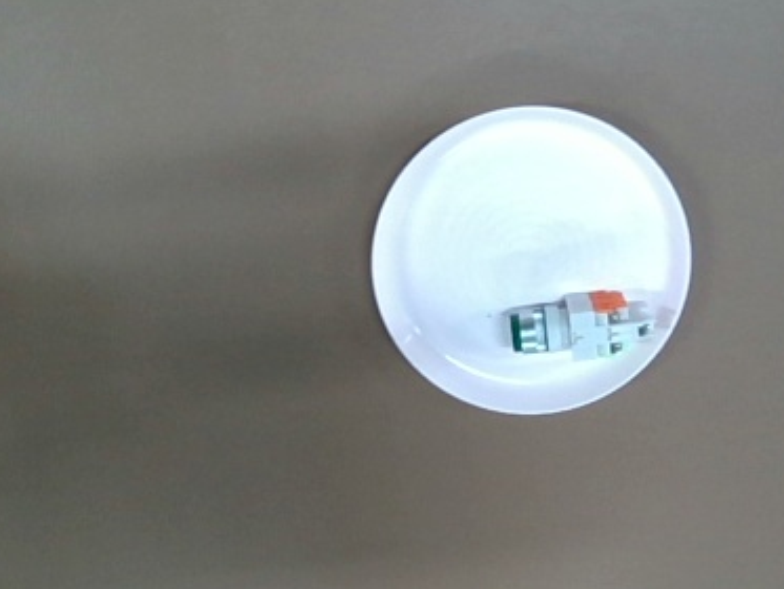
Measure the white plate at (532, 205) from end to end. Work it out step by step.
Real span ≈ 18.6 cm
Opposite edges: (373, 260), (690, 260)
Span in the image = 690 - 373 = 317 px
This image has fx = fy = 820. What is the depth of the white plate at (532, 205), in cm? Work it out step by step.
Depth = focal length * real span / span in the image = 820 * 18.6 / 317 = 48.1 cm
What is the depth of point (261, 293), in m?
0.499
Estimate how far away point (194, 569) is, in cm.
56.7
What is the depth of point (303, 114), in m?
0.462
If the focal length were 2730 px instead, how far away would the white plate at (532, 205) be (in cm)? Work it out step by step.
Depth = focal length * real span / span in the image = 2730 * 18.6 / 317 = 160.2 cm
